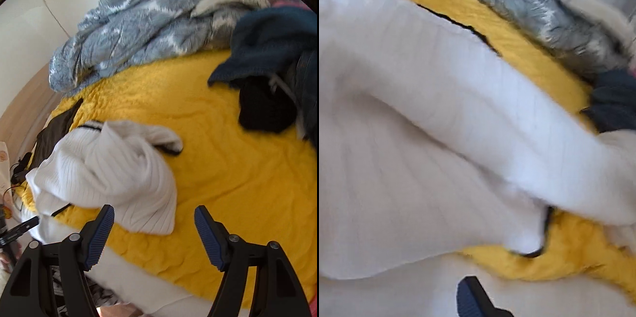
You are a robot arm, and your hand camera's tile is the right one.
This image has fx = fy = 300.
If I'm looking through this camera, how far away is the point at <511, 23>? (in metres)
0.620 metres, roughly.
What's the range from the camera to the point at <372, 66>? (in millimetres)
I'd estimate 141 millimetres.
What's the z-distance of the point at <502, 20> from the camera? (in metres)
0.601 metres from the camera.
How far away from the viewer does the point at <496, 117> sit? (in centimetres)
Looks like 19.8 centimetres.
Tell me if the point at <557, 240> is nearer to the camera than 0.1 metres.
no
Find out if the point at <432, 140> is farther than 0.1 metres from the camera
yes
